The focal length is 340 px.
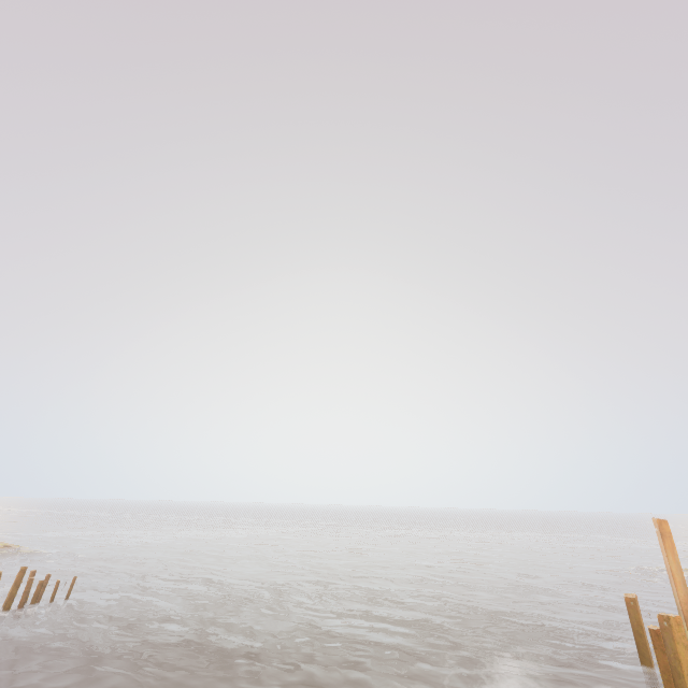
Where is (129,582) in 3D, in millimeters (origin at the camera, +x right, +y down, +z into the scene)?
(-17573, 19511, 28188)

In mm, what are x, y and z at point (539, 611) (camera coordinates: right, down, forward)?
(13098, 17934, 23094)

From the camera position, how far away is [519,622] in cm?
2062

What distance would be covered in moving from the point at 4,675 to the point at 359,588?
21.8 meters

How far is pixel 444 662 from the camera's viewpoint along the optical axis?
596 inches

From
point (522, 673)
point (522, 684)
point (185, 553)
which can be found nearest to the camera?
point (522, 684)

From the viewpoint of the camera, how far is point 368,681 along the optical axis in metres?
13.4

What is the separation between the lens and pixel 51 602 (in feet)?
61.7

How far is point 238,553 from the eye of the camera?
148 feet

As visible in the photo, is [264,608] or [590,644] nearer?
[590,644]

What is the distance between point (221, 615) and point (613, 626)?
23339 millimetres

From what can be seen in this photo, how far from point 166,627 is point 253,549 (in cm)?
3331

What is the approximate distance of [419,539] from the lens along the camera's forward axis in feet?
230

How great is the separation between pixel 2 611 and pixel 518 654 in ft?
82.5

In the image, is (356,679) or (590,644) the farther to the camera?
(590,644)

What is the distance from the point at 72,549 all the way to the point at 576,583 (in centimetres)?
5824

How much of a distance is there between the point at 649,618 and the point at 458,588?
12.4 metres

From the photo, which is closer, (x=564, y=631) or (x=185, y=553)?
(x=564, y=631)

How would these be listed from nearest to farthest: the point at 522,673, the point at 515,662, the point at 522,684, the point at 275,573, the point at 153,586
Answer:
the point at 522,684 → the point at 522,673 → the point at 515,662 → the point at 153,586 → the point at 275,573

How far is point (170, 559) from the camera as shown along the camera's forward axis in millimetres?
39156

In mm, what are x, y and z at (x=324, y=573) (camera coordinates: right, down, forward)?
(-1942, 22413, 33594)

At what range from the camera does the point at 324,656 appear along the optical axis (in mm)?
15477

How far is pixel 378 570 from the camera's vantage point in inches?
1415
